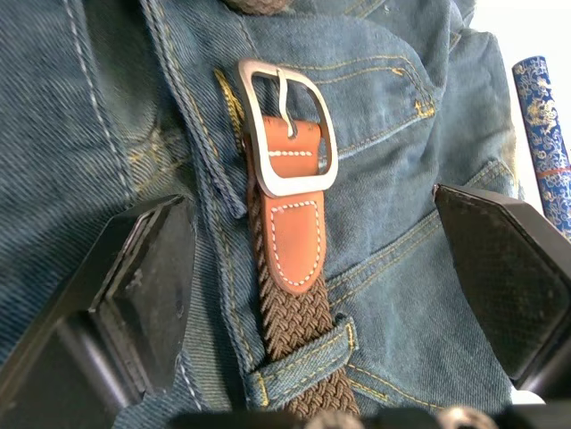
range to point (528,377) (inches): 2.6
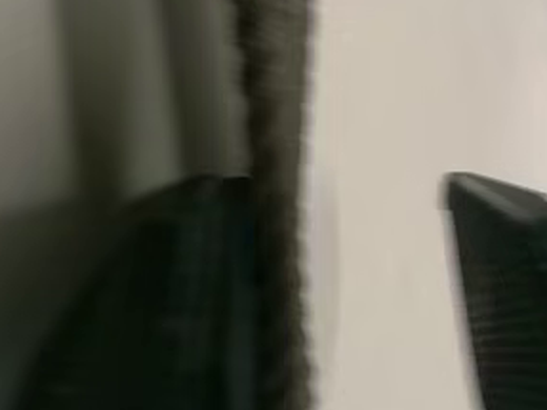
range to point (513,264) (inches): 3.0
